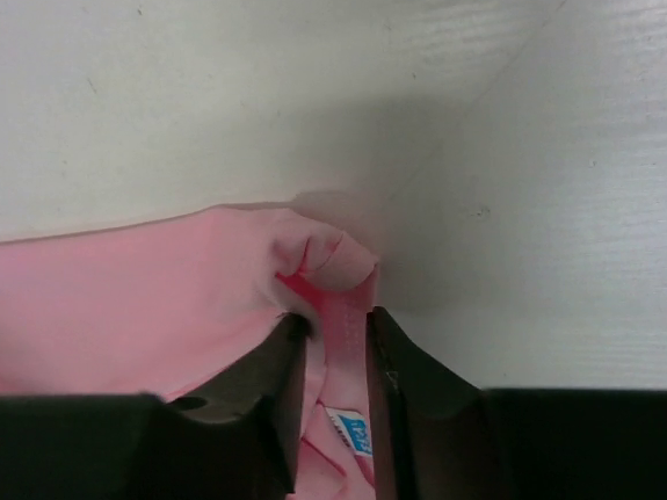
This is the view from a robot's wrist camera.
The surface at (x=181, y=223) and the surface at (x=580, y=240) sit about 12.9 centimeters from each other.
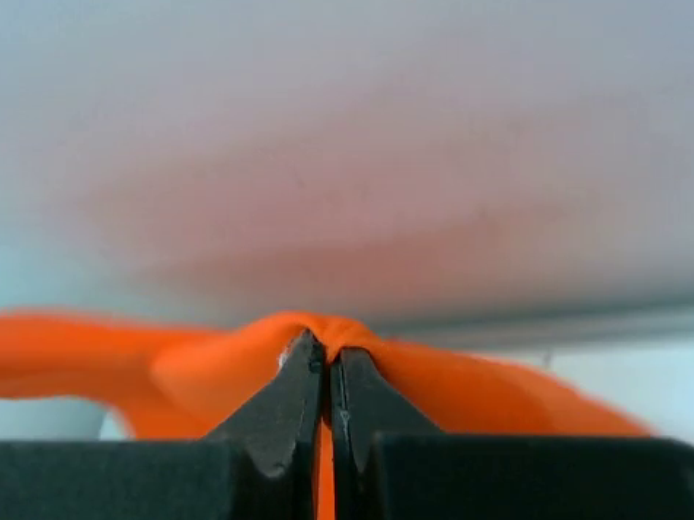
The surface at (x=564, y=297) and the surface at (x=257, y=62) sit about 30.9 centimeters from each other.
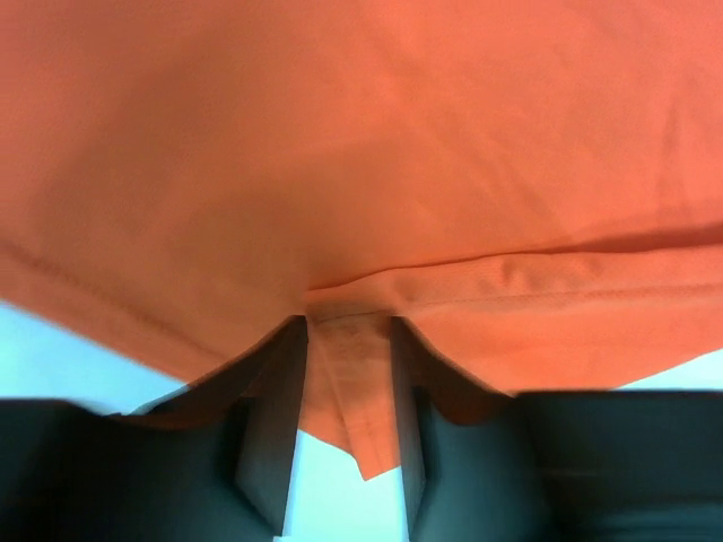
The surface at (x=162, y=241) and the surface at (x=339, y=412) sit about 10.4 centimeters from each other.
